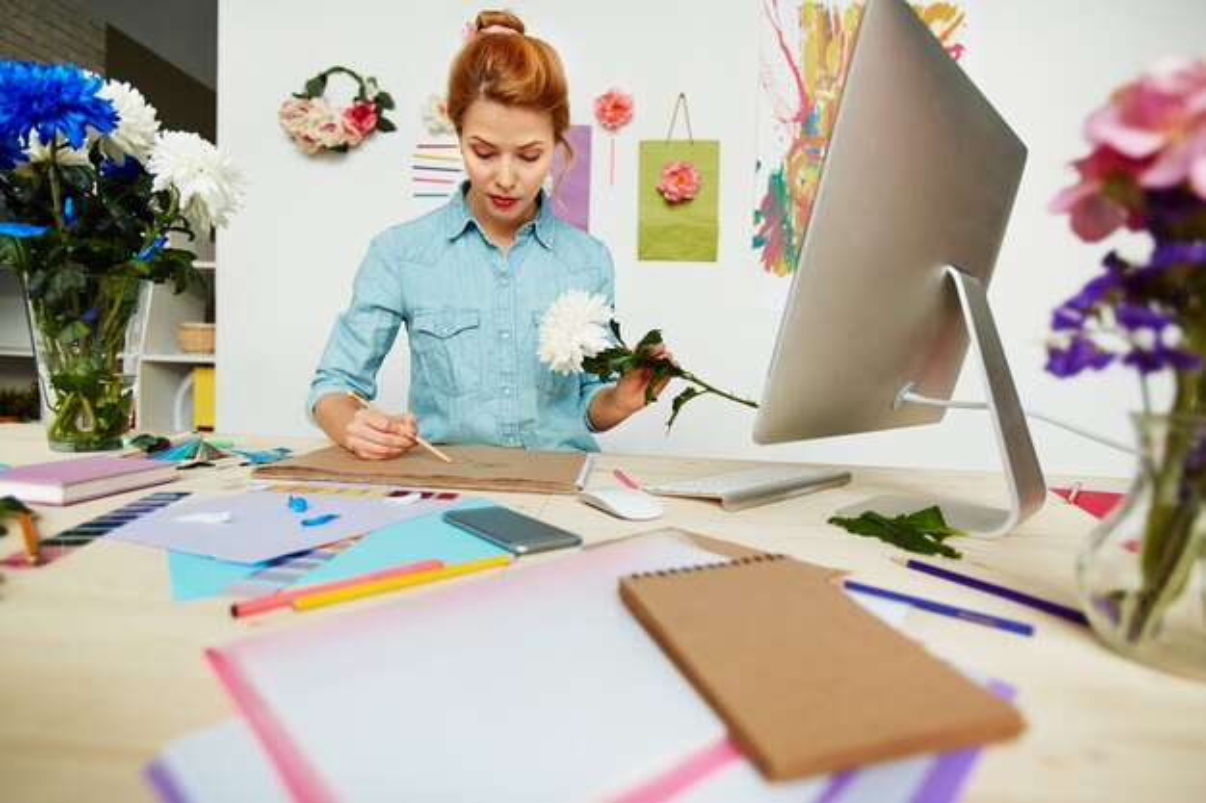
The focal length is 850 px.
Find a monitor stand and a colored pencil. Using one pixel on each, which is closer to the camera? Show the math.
Monitor stand: at (1002, 426), depth: about 68.7 cm
Colored pencil: at (397, 582), depth: about 53.0 cm
Comparison: 53.0 < 68.7
Closer: colored pencil
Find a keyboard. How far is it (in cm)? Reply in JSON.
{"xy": [754, 486], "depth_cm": 80.8}
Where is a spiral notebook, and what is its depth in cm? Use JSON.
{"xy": [810, 667], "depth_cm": 41.5}
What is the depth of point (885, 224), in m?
0.649
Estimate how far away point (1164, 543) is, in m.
0.444
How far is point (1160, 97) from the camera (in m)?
0.412
